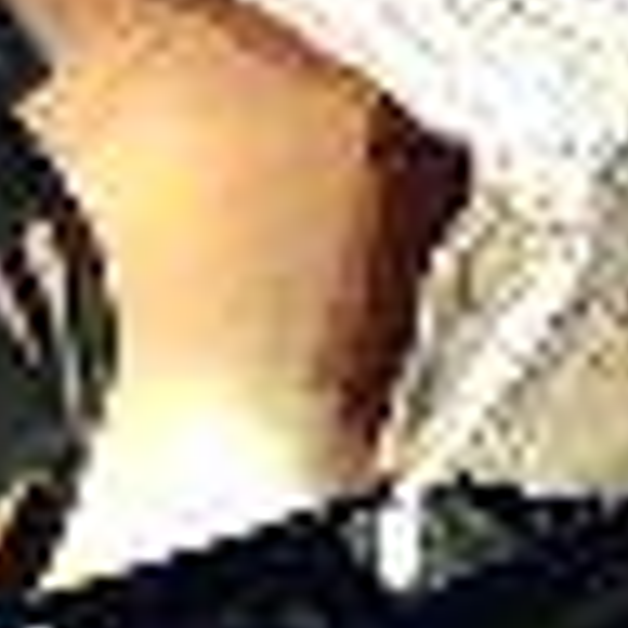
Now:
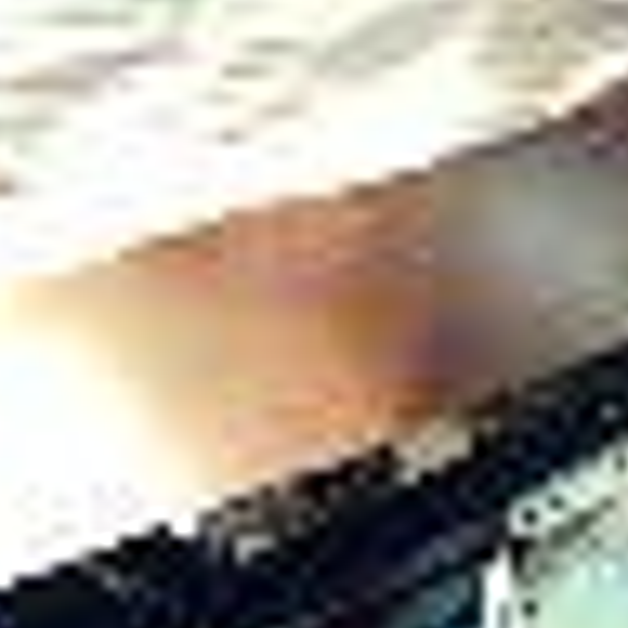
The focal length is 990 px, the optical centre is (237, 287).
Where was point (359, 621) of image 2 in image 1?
out of view
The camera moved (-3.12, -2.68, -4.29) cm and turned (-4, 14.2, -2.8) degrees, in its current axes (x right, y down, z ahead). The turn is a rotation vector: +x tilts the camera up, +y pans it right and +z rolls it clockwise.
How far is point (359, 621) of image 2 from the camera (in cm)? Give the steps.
Same point in image 1: out of view, so can't triangulate
Estimated depth ≈ 44.2 cm
